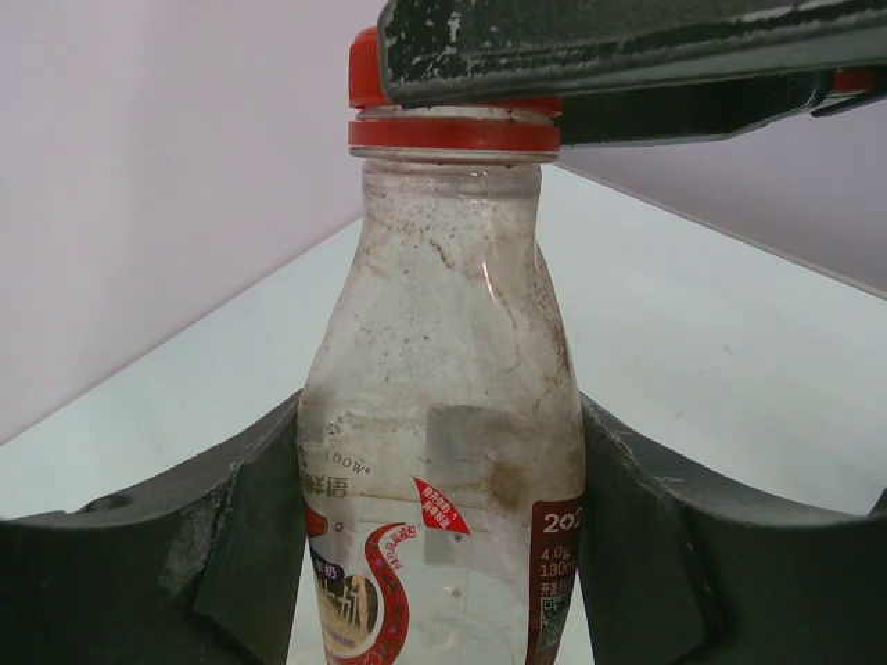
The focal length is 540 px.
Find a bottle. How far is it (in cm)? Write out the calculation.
Position in the image: (441, 449)
Edge pixels: (322, 347), (567, 347)
Size in the image = 567 - 322 = 245 px
True size: about 5.3 cm
Depth = focal length * true size / size in the image = 540 * 5.3 / 245 = 11.7 cm
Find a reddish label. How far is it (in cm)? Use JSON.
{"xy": [556, 518], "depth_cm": 11.3}
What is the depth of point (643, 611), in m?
0.083
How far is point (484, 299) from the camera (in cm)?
10.8
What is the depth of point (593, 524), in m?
0.111
